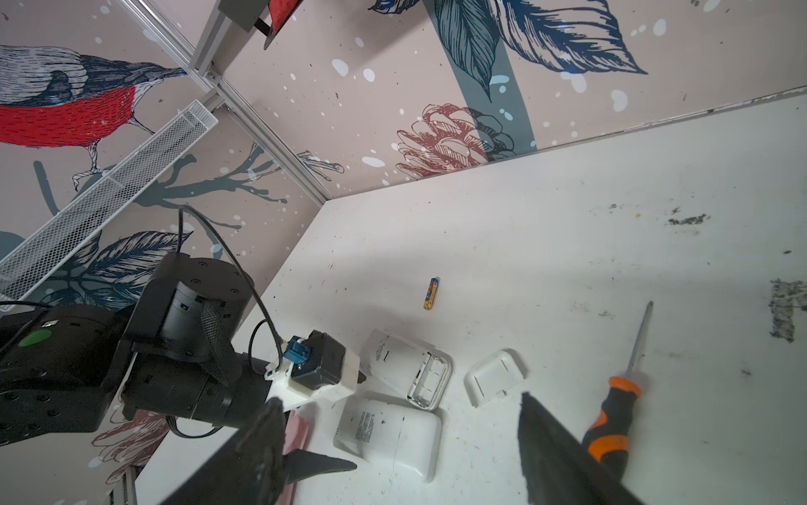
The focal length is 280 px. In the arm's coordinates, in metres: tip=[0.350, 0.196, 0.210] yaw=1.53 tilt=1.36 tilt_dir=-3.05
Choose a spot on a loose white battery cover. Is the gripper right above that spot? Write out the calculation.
Loose white battery cover: at (494, 375)
Where the gripper would land: below the image
Error right in the image ≈ -0.010 m
Error up in the image ≈ 0.096 m
Image right, in the arm's axes = (cos(yaw), sin(yaw)) = (cos(1.53), sin(1.53)) = (0.041, 0.999)
Image up, in the arm's axes = (-sin(yaw), cos(yaw)) = (-0.999, 0.041)
Move = error right × image right + error up × image up = -0.010 × (0.041, 0.999) + 0.096 × (-0.999, 0.041) = (-0.096, -0.006) m
Goal = tip + move = (0.350, 0.196) + (-0.096, -0.006) = (0.254, 0.190) m
Length of the move = √((-0.096)² + (-0.006)²) = 0.096 m
Lined up (within 0.02 m)? 0.096 ≥ 0.02, so no
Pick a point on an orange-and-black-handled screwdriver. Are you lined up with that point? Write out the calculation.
Orange-and-black-handled screwdriver: at (612, 419)
Where the gripper would land: below the image
Error right in the image ≈ 0.068 m
Error up in the image ≈ 0.037 m
Image right, in the arm's axes = (cos(yaw), sin(yaw)) = (cos(1.53), sin(1.53)) = (0.041, 0.999)
Image up, in the arm's axes = (-sin(yaw), cos(yaw)) = (-0.999, 0.041)
Move = error right × image right + error up × image up = 0.068 × (0.041, 0.999) + 0.037 × (-0.999, 0.041) = (-0.034, 0.069) m
Goal = tip + move = (0.350, 0.196) + (-0.034, 0.069) = (0.316, 0.265) m
Length of the move = √((-0.034)² + 0.069²) = 0.077 m
Lined up (within 0.02 m)? 0.077 ≥ 0.02, so no
